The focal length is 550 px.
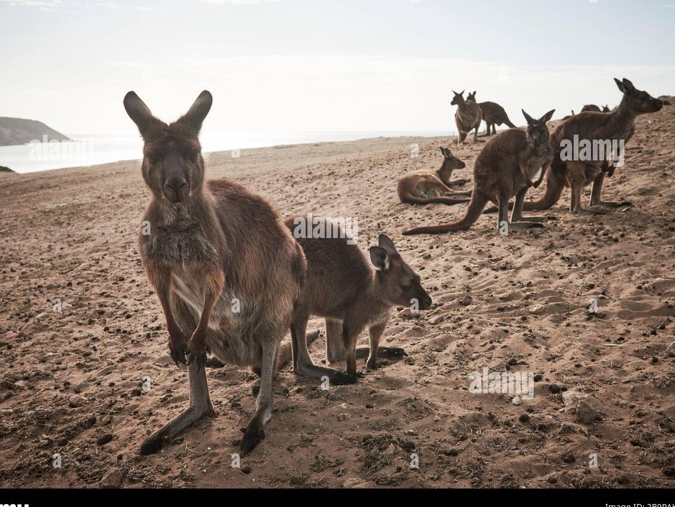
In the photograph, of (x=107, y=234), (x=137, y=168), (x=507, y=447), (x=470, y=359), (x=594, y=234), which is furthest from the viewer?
(x=137, y=168)

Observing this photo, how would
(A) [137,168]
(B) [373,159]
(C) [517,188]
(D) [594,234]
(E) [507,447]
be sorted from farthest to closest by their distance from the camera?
(A) [137,168] → (B) [373,159] → (C) [517,188] → (D) [594,234] → (E) [507,447]

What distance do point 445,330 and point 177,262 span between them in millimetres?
2654

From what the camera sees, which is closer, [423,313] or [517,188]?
[423,313]

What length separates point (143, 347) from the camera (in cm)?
518

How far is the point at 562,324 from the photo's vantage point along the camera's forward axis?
472cm

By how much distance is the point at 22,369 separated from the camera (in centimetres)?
490

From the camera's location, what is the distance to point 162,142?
3.19 meters

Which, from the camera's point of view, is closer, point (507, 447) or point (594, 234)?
point (507, 447)

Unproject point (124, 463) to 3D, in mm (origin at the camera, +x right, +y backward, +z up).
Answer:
(-1297, -3291, -1274)

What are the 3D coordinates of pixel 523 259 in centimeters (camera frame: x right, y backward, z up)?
(214, -631, -7)

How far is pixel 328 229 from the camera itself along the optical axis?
17.0 feet

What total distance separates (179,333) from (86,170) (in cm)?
1808

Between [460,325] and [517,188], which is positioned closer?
[460,325]

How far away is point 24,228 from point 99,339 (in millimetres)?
7163

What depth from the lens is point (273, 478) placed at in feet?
9.86

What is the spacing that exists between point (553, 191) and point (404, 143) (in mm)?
12490

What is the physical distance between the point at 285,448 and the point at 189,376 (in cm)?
94

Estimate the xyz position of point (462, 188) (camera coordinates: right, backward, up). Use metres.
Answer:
(2.52, -11.06, 1.31)

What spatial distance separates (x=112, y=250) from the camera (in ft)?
29.4

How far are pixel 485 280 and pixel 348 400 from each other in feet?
8.81

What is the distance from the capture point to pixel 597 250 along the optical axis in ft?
20.4

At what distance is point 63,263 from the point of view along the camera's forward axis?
850 centimetres
